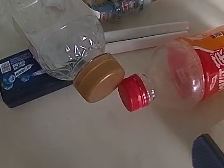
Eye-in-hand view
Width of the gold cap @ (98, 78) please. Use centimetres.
3.8 centimetres.
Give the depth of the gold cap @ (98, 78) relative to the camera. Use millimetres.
183 millimetres.
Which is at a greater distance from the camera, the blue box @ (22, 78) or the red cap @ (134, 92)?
The blue box.
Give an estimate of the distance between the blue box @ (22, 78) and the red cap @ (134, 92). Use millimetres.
108 millimetres.
